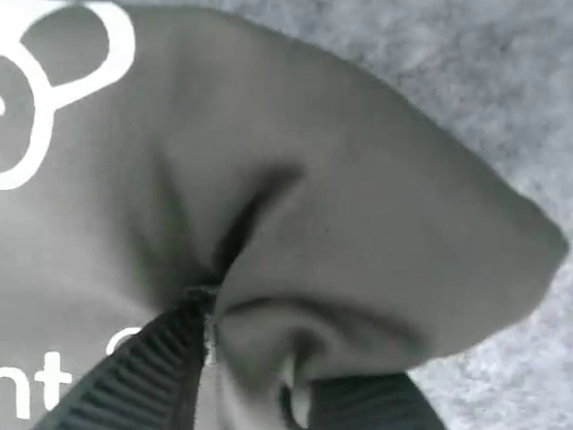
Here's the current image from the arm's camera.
closer: point 96,401 or point 139,303: point 96,401
point 88,426 observed depth (inches): 3.2
point 552,320 to point 96,401 dist (inches): 4.2
point 341,421 distance to camera (inches): 3.4
point 552,320 z distance from camera (inches): 4.9
estimated depth of point 427,426 (inches): 3.3
measured depth of point 98,427 (inches): 3.2
